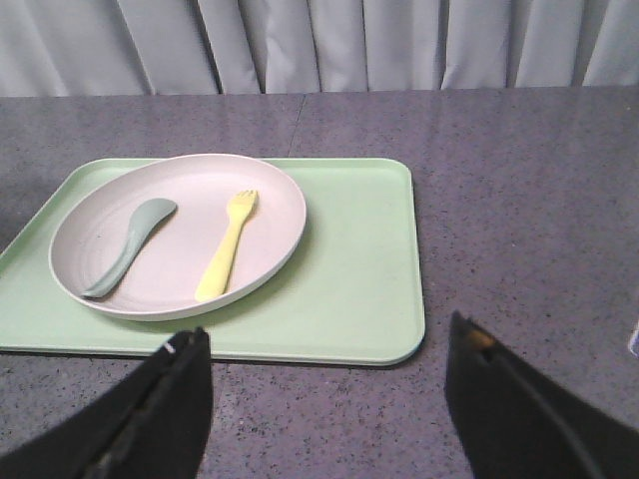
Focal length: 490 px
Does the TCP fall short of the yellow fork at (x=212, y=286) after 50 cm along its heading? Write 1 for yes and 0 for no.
0
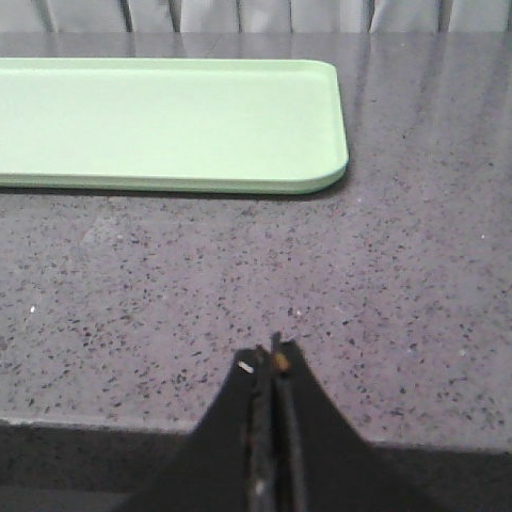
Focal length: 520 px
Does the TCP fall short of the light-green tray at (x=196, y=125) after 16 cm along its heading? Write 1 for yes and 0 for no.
1
